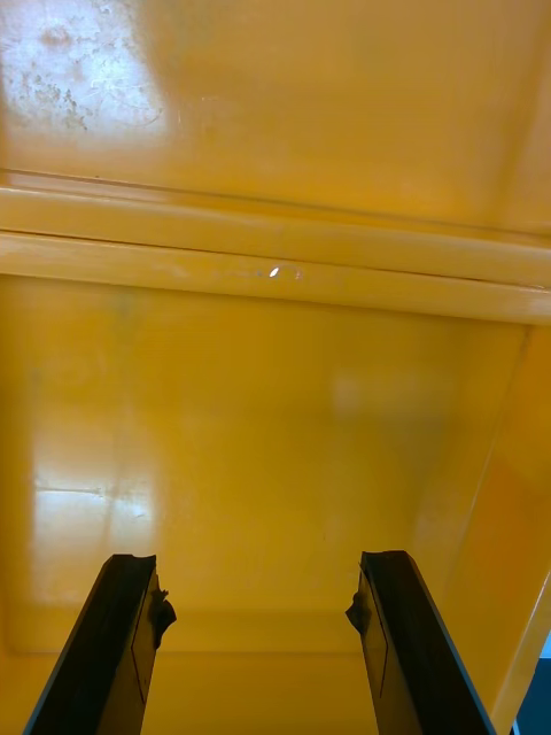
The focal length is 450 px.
What's the 3D distance point (295, 147) to point (491, 705) (centimetres)? Tell me briefly.
Close to 35.2 centimetres.
I'm trying to figure out if point (370, 32) or point (113, 264) is closer to the camera. Which? Tell me briefly.
The nearer one is point (113, 264).
Between point (295, 147) and point (491, 705), which is nearer the lens? Tell me briefly.
Going with point (295, 147).
For this image, determine the depth of point (456, 337). Measure in centimetres. Tell me briefly.
Somewhere near 25.1 centimetres.
So which is further, point (487, 254) or point (154, 449)? Tell me briefly.
Point (154, 449) is more distant.
